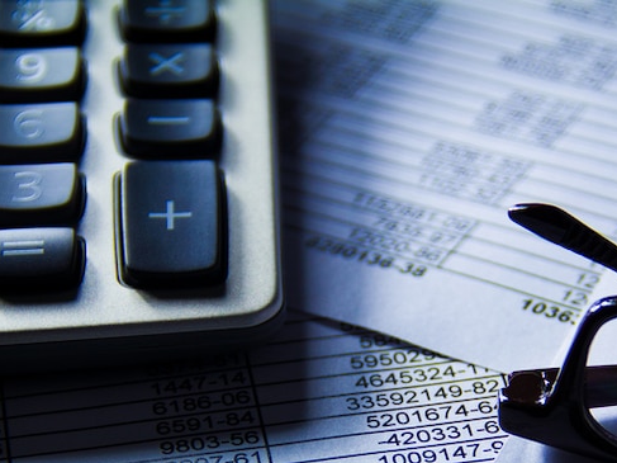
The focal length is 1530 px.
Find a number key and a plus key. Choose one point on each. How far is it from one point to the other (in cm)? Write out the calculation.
Number key: pixel (29, 195), depth ≈ 22.2 cm
Plus key: pixel (171, 225), depth ≈ 22.1 cm
Offset in the image plane ≈ 2.1 cm
Depth offset = 22.2 - 22.1 = 0.1 cm
Total distance = √(offset in the image plane² + depth offset²) = √(2.1² + 0.1²) = 2.1 cm
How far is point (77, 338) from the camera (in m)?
0.21
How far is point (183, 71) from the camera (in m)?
0.24
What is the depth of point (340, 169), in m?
0.26
